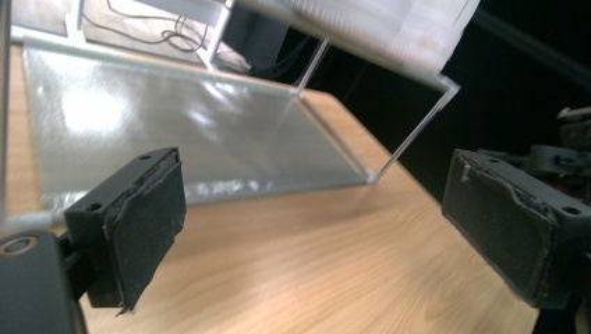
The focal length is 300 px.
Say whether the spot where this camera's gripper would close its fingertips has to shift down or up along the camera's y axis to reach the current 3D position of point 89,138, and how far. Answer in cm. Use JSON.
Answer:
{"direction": "up", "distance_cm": 3.0}

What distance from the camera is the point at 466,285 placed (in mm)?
436

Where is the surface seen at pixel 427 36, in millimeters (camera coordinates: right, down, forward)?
(103, -102, 236)

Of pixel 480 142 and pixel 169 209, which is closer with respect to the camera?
pixel 169 209

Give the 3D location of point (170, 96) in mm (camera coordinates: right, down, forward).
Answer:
(-168, -95, 407)

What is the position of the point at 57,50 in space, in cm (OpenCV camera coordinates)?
(-28.7, -14.1, 36.2)

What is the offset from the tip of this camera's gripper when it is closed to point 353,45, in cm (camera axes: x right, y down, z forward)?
(3.4, -9.4, 11.6)

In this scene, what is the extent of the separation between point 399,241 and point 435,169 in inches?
33.76

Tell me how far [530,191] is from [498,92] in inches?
47.18

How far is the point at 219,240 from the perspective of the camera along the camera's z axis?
0.282 meters

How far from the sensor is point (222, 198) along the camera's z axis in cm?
31.9

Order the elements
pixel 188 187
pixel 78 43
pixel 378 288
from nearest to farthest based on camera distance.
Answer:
pixel 188 187 → pixel 378 288 → pixel 78 43

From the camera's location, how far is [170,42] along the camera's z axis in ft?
6.540

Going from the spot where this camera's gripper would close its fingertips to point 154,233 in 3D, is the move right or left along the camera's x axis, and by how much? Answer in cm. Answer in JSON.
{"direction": "left", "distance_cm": 4.6}

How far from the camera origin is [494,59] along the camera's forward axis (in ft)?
3.440

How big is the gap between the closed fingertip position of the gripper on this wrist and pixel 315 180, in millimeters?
326

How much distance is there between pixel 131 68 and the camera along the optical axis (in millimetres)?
408

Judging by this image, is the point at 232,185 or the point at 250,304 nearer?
the point at 250,304

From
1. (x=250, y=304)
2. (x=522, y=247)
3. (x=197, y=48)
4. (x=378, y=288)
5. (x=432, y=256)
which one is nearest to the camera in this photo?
(x=522, y=247)

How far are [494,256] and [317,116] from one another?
551 mm

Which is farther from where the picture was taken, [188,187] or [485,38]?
[485,38]

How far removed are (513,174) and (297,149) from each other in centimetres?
40.4

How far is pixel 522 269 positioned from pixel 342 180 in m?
0.406

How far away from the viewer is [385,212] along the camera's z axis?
1.554ft

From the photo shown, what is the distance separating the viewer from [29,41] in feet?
1.129

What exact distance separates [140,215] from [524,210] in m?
0.087

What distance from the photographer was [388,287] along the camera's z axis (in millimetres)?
352
